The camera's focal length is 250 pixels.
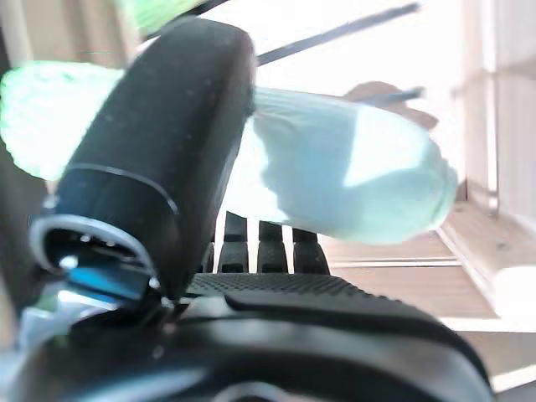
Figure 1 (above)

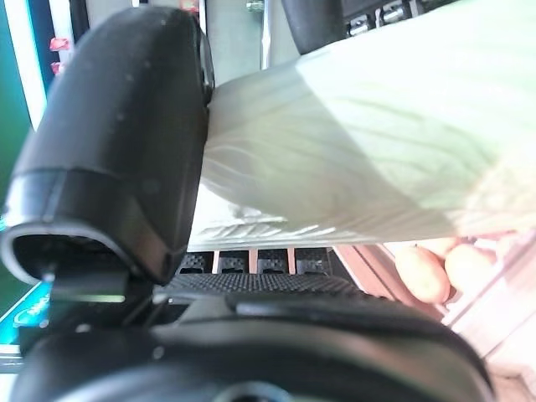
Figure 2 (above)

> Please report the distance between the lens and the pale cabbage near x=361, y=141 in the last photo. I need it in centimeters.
Along the camera's viewing axis, the pale cabbage near x=361, y=141 in the last photo is 8.9 cm out.
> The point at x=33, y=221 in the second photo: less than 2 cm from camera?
no
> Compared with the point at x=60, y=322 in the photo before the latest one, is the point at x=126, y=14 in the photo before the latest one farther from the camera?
yes
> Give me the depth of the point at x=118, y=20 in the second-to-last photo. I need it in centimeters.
Measured from the camera, the point at x=118, y=20 in the second-to-last photo is 29.8 cm away.
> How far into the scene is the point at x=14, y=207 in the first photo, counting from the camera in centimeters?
Measured from the camera, the point at x=14, y=207 in the first photo is 24.1 cm away.
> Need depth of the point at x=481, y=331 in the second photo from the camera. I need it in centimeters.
The depth at the point at x=481, y=331 in the second photo is 26.0 cm.
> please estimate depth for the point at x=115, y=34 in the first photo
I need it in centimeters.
The photo places the point at x=115, y=34 in the first photo at a depth of 29.6 cm.
